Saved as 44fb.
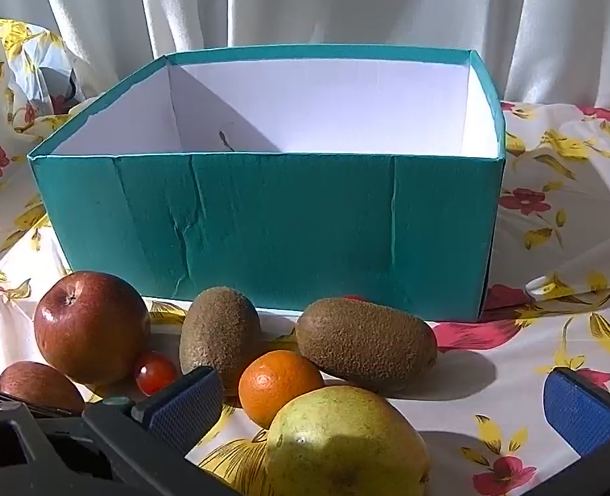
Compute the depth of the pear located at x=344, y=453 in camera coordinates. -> Roughly 17.1 centimeters.
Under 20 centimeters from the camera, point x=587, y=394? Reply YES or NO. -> YES.
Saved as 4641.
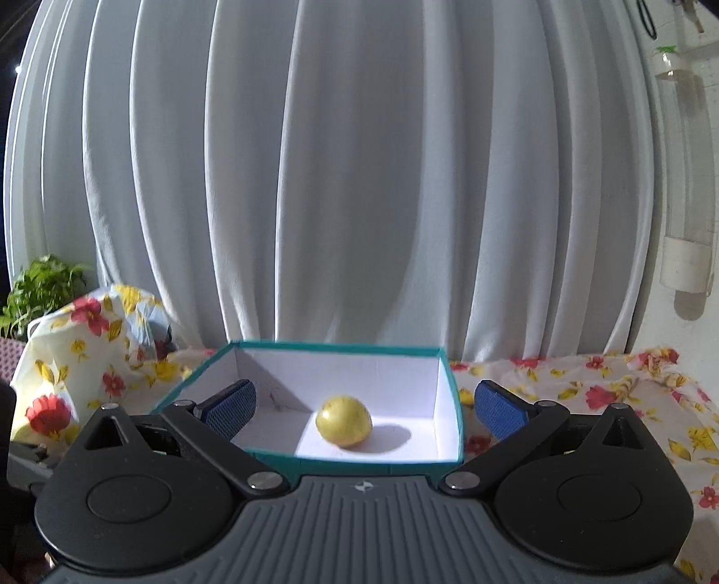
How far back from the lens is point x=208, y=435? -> I'd estimate 7.1 centimeters.
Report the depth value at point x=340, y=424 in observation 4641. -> It's about 37.3 centimeters away.
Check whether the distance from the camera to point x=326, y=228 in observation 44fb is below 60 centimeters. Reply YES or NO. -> YES.
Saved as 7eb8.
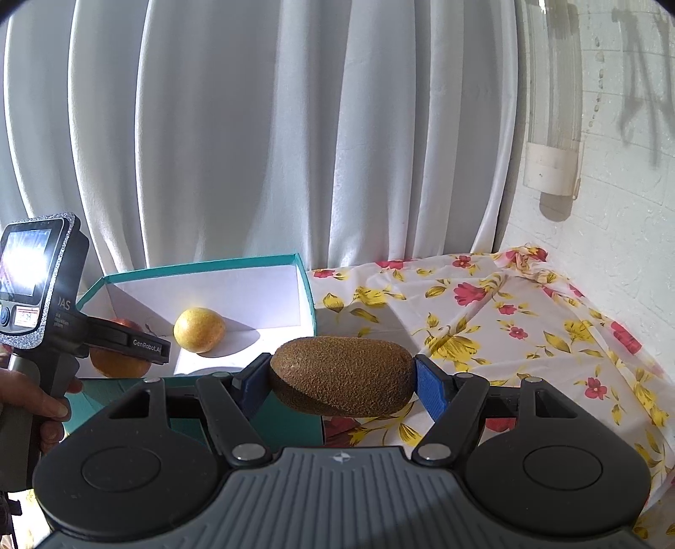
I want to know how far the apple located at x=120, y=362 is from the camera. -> Roughly 21.9 centimeters from the viewpoint.
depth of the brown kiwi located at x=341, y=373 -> Roughly 11.9 centimeters from the viewpoint.
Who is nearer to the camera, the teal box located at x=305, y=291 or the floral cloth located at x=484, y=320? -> The teal box is nearer the lens.
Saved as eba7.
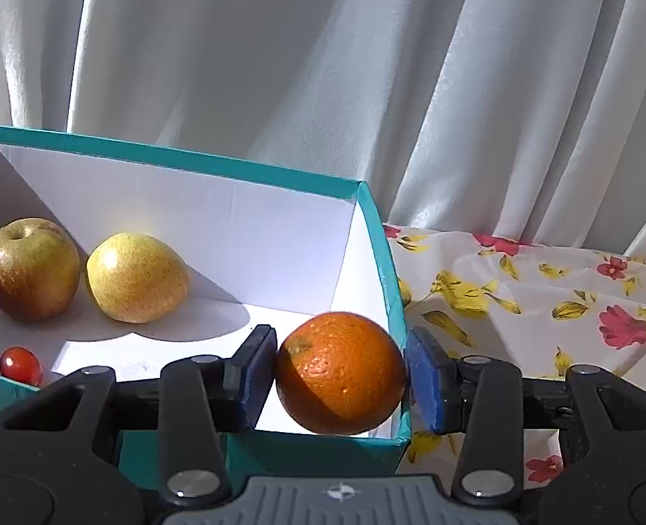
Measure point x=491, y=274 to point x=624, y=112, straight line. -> About 23.7 centimeters, straight-line.
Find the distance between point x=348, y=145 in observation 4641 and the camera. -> It's 49.4 centimeters away.
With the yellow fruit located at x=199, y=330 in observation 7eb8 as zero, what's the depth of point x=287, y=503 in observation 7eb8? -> Looks like -31.7 centimeters.
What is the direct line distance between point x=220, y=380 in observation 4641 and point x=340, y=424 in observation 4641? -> roughly 17.3 centimeters
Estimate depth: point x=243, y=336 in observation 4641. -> 60.5 centimeters or so.
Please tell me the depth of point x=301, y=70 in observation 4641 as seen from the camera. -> I'd estimate 42.8 centimeters.
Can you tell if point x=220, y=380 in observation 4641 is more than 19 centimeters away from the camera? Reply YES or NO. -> YES.
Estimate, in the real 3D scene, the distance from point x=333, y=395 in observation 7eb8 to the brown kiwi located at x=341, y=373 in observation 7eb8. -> 0.9 centimeters
